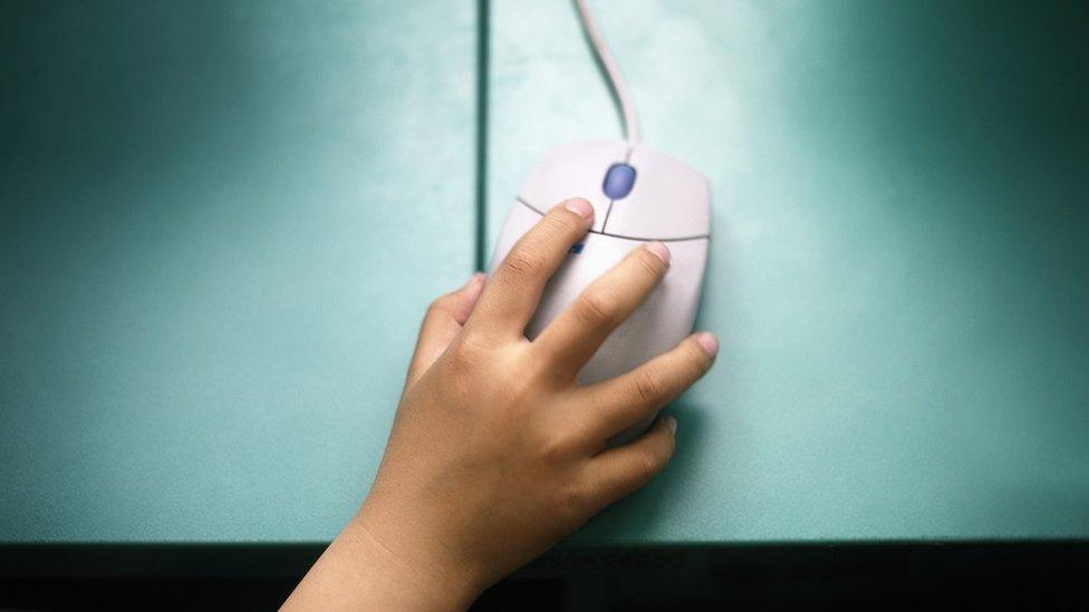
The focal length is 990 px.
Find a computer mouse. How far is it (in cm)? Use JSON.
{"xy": [618, 230], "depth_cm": 32.3}
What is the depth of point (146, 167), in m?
0.384
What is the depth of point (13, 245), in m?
0.366
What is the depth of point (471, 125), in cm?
39.2
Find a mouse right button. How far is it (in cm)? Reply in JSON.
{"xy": [661, 200], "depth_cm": 33.3}
